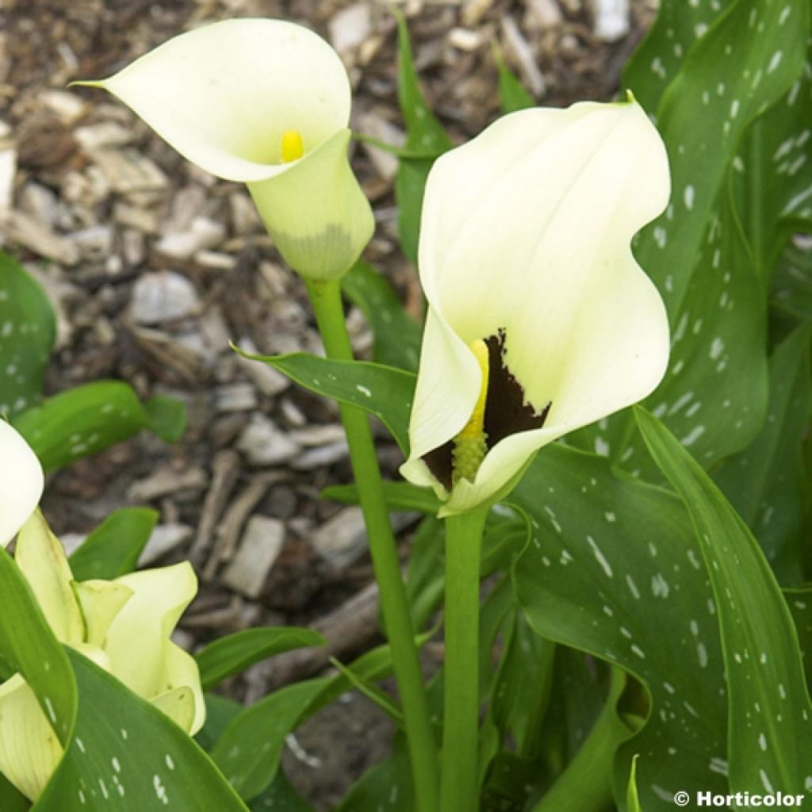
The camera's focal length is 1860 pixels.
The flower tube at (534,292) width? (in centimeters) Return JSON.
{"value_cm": 6.7}
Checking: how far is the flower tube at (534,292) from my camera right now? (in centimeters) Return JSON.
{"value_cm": 49.3}
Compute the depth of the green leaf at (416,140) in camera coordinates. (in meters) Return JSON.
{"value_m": 0.731}
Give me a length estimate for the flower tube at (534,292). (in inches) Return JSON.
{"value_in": 4.4}
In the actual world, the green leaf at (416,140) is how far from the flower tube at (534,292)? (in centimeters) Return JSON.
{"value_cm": 25.1}
